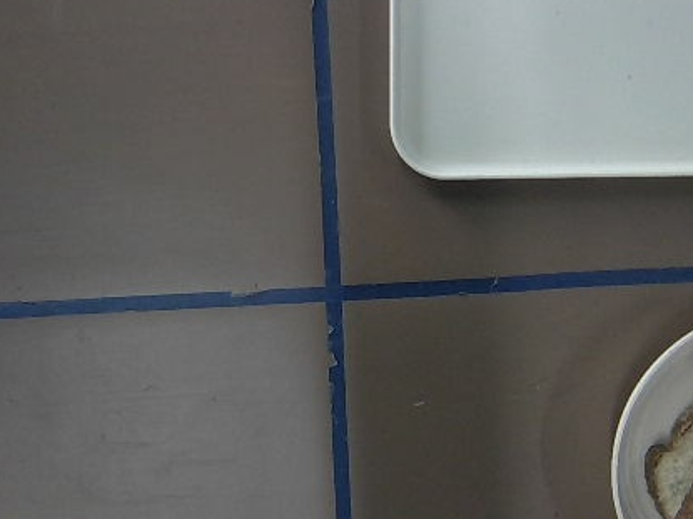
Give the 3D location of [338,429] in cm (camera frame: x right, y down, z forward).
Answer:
(-0.5, 10.8, 49.2)

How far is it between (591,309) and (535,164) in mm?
98

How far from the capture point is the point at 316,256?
0.481m

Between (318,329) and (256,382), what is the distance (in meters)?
0.052

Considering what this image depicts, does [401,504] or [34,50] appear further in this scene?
[401,504]

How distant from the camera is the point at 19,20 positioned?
0.459m

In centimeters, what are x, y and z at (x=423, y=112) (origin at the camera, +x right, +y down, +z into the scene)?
(4.6, -8.9, 47.5)

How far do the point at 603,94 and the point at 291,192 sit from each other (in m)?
0.197

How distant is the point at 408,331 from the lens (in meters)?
0.489

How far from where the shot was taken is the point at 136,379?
0.481 metres

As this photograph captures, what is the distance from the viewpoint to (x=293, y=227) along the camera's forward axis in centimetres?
47.9

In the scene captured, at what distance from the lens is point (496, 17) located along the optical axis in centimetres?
47.4

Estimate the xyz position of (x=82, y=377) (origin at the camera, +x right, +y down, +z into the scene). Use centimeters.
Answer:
(-16.7, 7.5, 47.9)

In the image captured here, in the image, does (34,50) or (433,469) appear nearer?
(34,50)

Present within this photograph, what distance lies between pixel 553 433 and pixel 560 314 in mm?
76

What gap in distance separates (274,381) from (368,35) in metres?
0.221

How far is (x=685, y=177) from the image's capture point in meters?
0.491

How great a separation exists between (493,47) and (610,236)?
136 mm

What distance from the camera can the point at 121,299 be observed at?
18.76 inches

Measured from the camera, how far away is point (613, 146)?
0.484 metres
